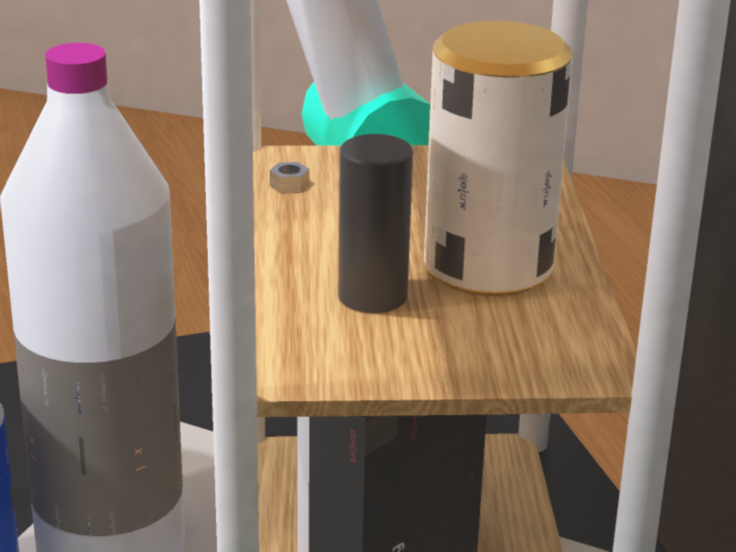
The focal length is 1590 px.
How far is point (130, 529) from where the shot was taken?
89.4 centimetres

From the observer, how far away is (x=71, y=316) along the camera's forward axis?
0.822 m

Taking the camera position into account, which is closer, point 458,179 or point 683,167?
point 683,167

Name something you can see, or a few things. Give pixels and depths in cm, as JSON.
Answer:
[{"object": "nut", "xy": [289, 178], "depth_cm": 87.5}, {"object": "can", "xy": [496, 155], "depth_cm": 74.2}]

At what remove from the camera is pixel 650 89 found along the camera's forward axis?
9.980 feet

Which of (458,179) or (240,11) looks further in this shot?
(458,179)

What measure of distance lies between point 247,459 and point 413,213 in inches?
8.31

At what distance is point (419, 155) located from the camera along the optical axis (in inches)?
36.49

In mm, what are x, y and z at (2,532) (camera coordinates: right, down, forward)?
(-201, 141, 871)

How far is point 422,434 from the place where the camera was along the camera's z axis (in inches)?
31.27

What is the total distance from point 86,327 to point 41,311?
25mm

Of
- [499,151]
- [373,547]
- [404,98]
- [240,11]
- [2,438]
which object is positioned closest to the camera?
[240,11]

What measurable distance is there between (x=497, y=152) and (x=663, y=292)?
116 millimetres

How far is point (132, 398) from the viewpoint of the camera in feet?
2.805

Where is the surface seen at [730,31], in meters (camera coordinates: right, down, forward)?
(0.261, -0.176, 1.142)

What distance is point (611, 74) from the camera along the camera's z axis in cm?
305.2

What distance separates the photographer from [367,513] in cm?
78.3

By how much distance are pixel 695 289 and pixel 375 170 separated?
57.9 centimetres
